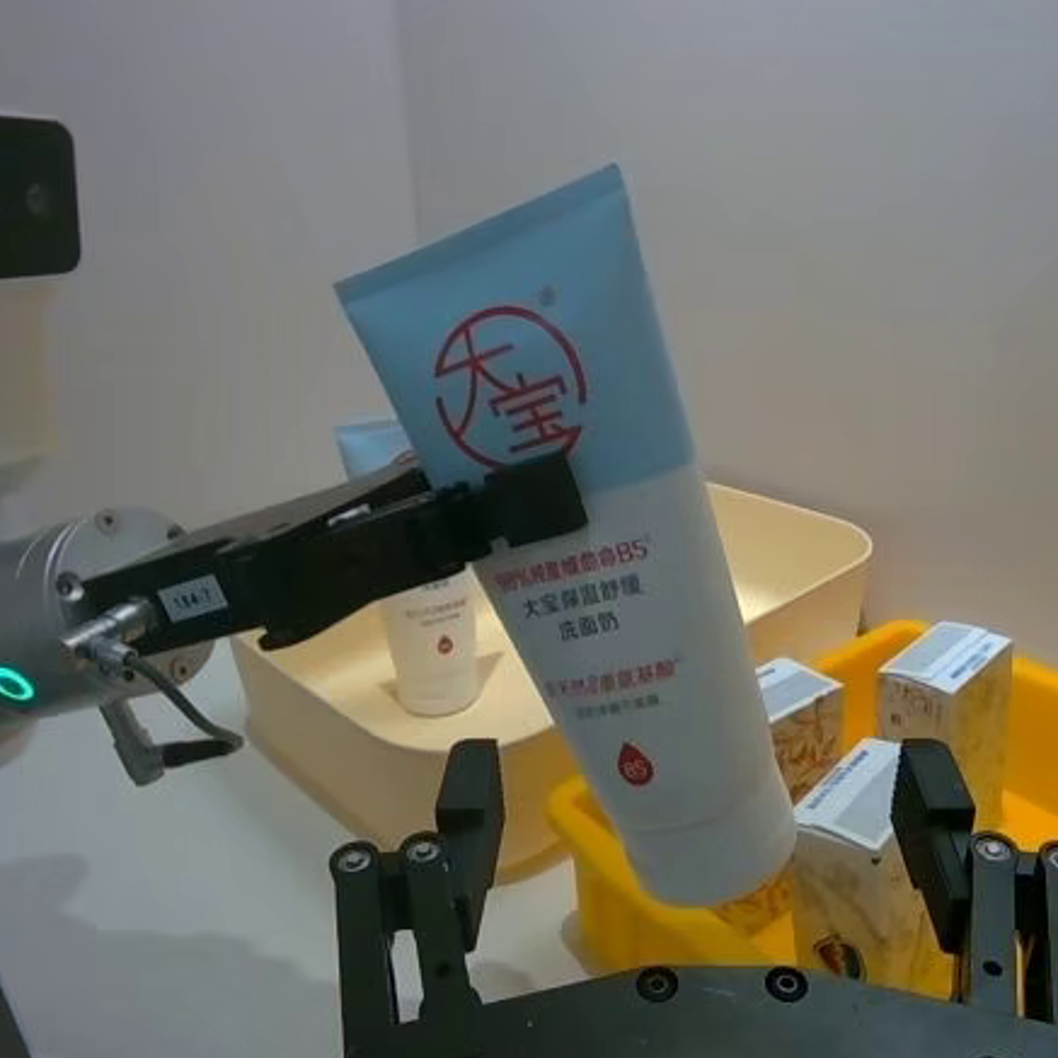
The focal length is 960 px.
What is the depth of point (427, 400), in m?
0.209
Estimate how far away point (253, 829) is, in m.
0.475
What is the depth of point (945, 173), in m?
0.505
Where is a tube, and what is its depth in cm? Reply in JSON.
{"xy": [512, 340], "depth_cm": 19.9}
